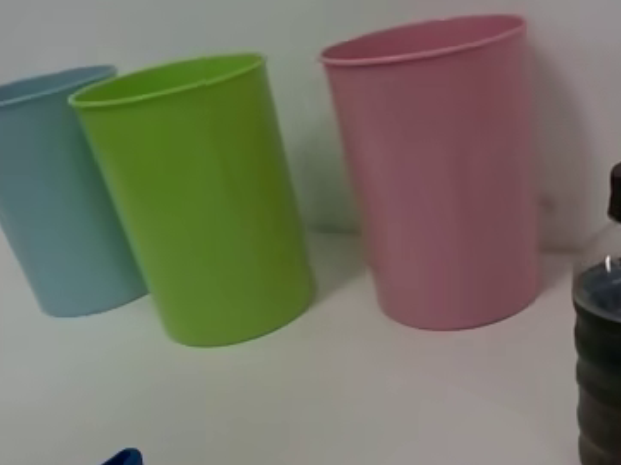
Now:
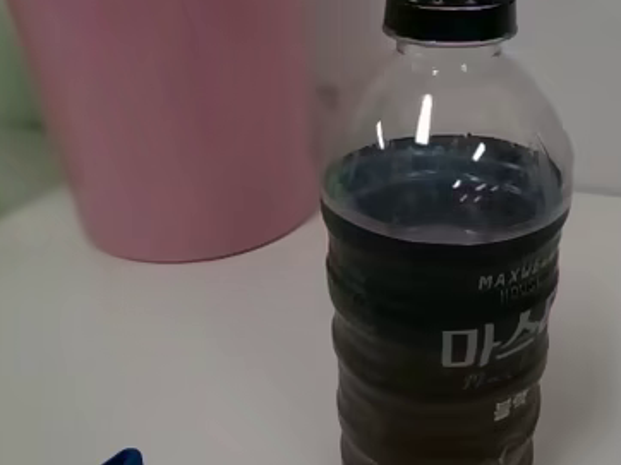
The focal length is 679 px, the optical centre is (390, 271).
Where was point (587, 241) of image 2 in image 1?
out of view
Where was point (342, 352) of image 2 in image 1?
[583, 383]
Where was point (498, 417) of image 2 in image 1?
out of view
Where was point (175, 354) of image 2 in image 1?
[459, 390]
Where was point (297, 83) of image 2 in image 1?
[529, 203]
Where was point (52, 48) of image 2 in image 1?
[377, 195]
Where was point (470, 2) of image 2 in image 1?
out of view
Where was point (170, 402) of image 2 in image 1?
[461, 420]
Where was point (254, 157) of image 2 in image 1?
[502, 256]
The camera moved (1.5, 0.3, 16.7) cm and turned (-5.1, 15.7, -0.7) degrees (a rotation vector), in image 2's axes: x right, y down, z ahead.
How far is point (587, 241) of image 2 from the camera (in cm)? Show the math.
Match in image 1: out of view, so can't triangulate
Estimated depth ≈ 39.0 cm
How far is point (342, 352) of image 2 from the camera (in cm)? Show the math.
Match in image 1: (583, 383)
Lens distortion: small
Corrected for the turn = (583, 383) rotated by (5.1, -15.7, 0.7) degrees = (390, 319)
Disparity in x = 390 − 342 = 48 px
Pixels from centre = 390 − 390 = 0 px
Depth = (focal length × move right − pixels from centre × move ahead) ÷ disparity = (679 × 1.5 − 0 × 16.7) ÷ 48 = (1018.5 − 0) ÷ 48 = 1018.5 ÷ 48 = 21.2 cm
